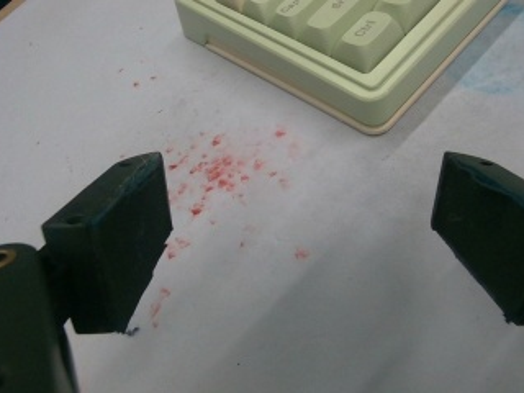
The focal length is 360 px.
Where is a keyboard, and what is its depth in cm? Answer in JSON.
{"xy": [356, 54], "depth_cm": 13.1}
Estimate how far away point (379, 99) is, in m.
0.128
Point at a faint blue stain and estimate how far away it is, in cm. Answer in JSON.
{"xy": [523, 51], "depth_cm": 14.0}
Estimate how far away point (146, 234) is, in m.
0.089
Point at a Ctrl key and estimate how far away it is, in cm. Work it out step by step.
Location: (374, 36)
Endpoints: (346, 62), (390, 18)
Size in the image = √((390 - 346)² + (62 - 18)²) = 62 px
Real size ≈ 2.2 cm
Distance from the camera = focal length · real size / size in the image = 360 · 2.2 / 62 = 12.8 cm
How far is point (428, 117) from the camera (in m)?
0.140
